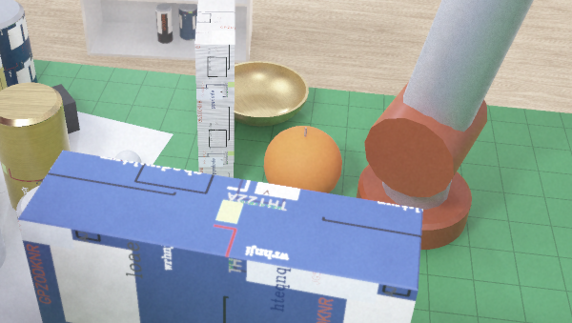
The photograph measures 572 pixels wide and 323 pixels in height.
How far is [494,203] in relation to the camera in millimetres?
795

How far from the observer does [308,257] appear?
0.35 metres

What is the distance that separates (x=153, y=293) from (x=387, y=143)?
0.35 m

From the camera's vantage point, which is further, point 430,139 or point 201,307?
point 430,139

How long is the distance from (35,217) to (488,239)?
19.99 inches

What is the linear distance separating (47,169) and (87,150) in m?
0.12

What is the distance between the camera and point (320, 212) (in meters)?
0.38

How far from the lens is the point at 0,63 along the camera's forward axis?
78.0cm

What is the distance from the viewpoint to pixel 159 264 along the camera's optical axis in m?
0.36

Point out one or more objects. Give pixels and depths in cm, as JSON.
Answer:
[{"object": "box", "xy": [215, 85], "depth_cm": 70.3}, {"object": "can", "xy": [28, 134], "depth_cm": 67.4}]

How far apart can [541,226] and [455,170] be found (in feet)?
0.54

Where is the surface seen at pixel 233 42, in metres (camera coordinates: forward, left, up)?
(0.677, 0.047, 0.107)

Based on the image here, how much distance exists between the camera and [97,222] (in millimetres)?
364

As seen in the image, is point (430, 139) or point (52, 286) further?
point (430, 139)

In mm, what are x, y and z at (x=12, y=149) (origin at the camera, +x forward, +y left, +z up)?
(684, 248, 11)

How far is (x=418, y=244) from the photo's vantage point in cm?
36.4

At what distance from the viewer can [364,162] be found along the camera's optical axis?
83.5 centimetres
